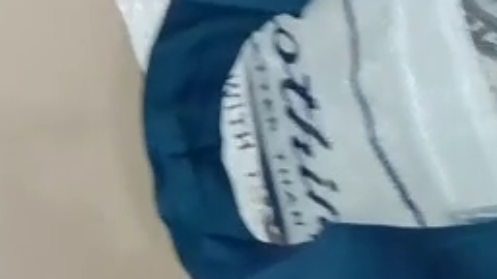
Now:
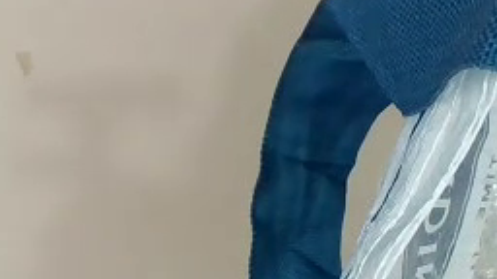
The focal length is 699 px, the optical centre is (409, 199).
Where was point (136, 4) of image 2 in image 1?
out of view
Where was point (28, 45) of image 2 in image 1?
out of view
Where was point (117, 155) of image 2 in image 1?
out of view
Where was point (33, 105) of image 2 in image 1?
out of view
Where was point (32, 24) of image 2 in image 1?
out of view
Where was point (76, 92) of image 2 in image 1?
out of view
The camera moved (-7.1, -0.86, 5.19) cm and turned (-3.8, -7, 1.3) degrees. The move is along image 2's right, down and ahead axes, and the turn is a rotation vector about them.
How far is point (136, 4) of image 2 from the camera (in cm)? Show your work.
Same point in image 1: out of view, so can't triangulate
Depth by eye ≈ 33.8 cm
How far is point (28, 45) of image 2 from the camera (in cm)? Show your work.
Same point in image 1: out of view, so can't triangulate
Depth by eye ≈ 32.6 cm
